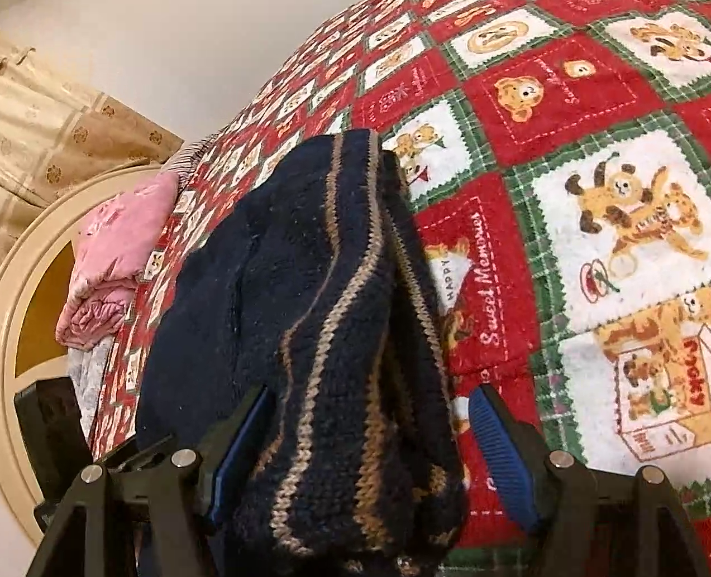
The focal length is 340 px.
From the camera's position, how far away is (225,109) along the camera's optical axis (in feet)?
5.672

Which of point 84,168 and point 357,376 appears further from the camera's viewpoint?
point 84,168

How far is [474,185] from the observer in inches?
6.67

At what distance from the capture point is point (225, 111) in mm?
1738

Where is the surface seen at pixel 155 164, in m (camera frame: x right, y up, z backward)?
(-1.125, 0.702, -1.612)

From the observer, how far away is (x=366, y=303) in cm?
11.2

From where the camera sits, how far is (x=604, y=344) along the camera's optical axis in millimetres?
96

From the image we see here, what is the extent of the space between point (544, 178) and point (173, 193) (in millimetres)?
1346

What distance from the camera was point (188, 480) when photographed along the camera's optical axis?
0.224 feet

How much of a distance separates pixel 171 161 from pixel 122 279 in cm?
76.8

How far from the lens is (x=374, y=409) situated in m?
0.096

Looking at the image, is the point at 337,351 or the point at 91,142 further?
the point at 91,142

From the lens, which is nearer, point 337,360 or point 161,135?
point 337,360

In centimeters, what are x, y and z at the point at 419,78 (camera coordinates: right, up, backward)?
(5.7, 19.2, -27.0)

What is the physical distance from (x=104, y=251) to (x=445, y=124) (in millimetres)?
1149

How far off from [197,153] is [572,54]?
1518 mm

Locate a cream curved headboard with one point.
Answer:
(3, 295)

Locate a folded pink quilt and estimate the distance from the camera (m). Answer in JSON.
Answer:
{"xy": [115, 255], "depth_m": 0.912}

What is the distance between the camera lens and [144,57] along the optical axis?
1363 millimetres
